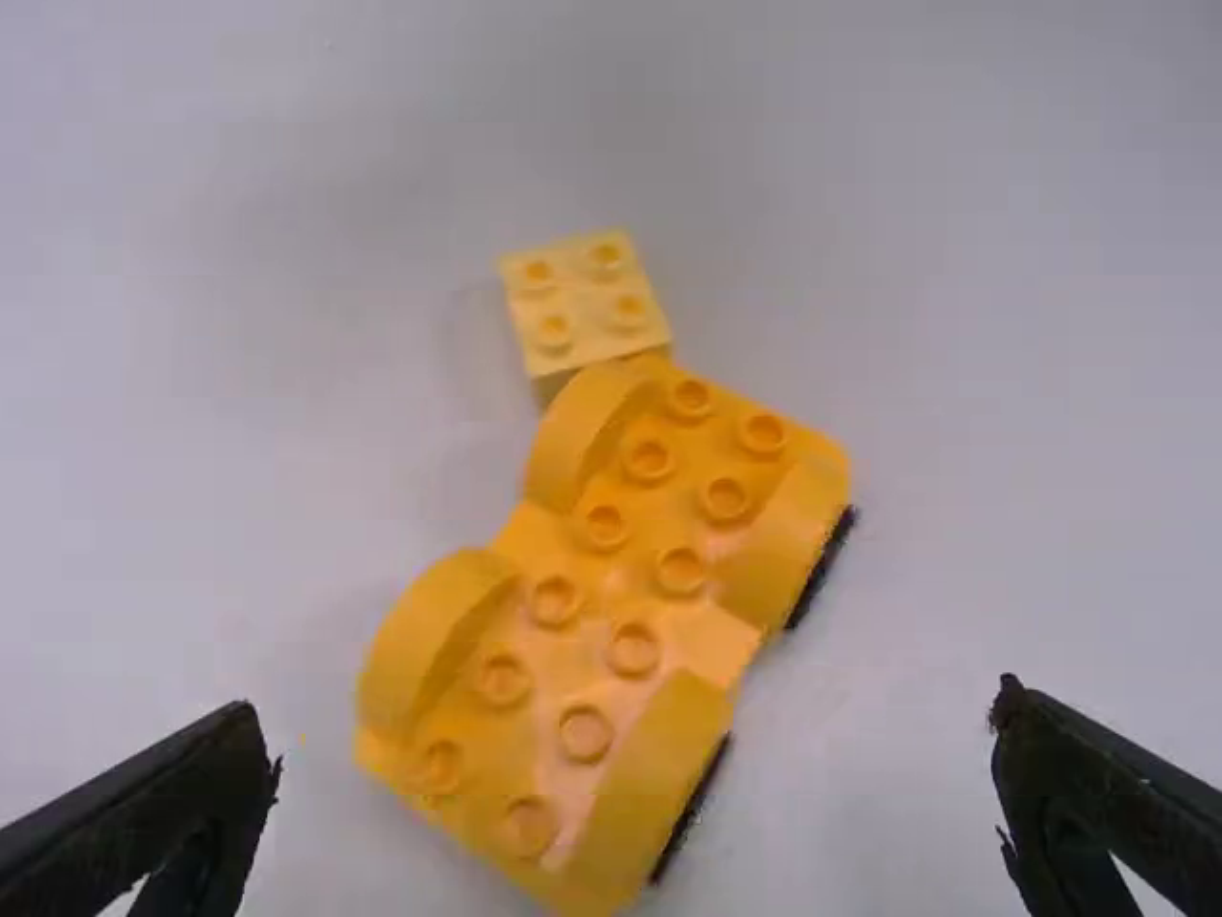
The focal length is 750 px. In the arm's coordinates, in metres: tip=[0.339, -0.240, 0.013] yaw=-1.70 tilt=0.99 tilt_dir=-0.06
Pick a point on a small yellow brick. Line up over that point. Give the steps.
Small yellow brick: pixel (583, 308)
Going straight down, the gripper lands at: (644, 761)
Error right in the picture ≈ -0.012 m
Error up in the picture ≈ 0.095 m
Picture right, in the arm's axes = (cos(yaw), sin(yaw)) = (cos(-1.70), sin(-1.70)) = (-0.129, -0.992)
Picture up, in the arm's axes = (-sin(yaw), cos(yaw)) = (0.992, -0.129)
Move = error right × picture right + error up × picture up = -0.012 × (-0.129, -0.992) + 0.095 × (0.992, -0.129) = (0.096, 0.000) m
New position = tip + move = (0.339, -0.240) + (0.096, 0.000) = (0.435, -0.240) m
Distance to move = √(0.096² + 0.000²) = 0.096 m
Lined up already (within 0.02 m)? 0.096 ≥ 0.02, so no
